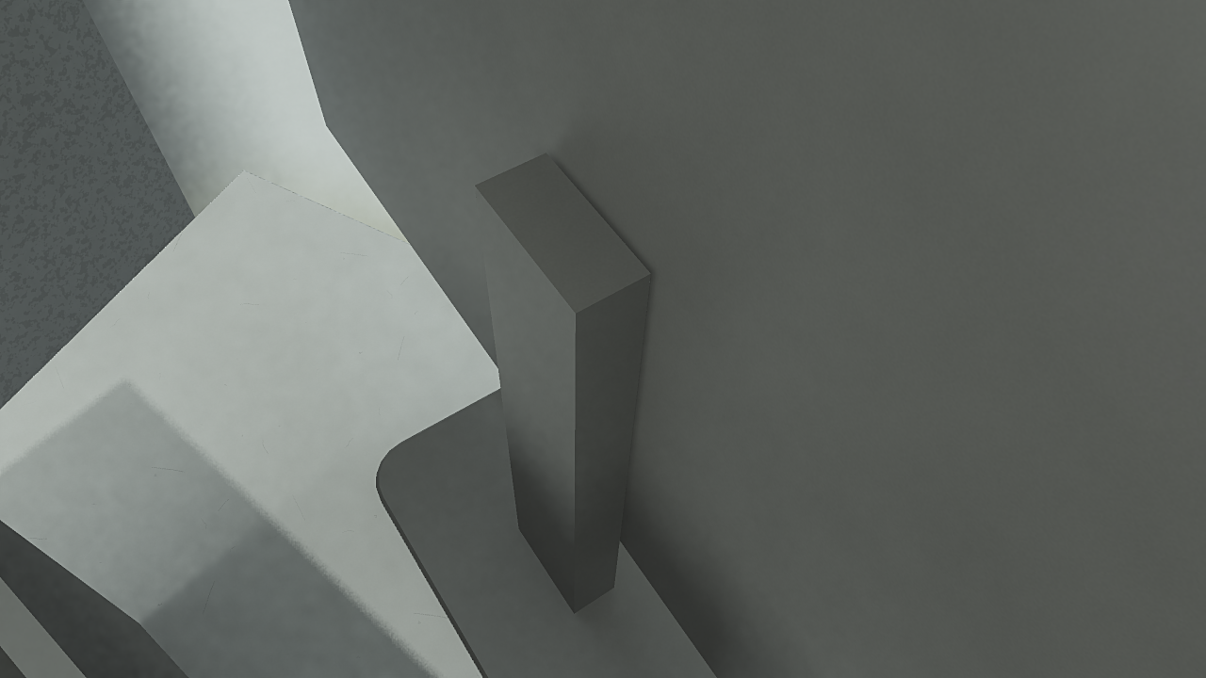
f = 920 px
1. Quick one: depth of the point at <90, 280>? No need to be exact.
The depth is 71 cm.
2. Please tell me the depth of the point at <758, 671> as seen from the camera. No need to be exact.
It's roughly 35 cm from the lens.
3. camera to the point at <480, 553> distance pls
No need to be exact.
About 49 cm.
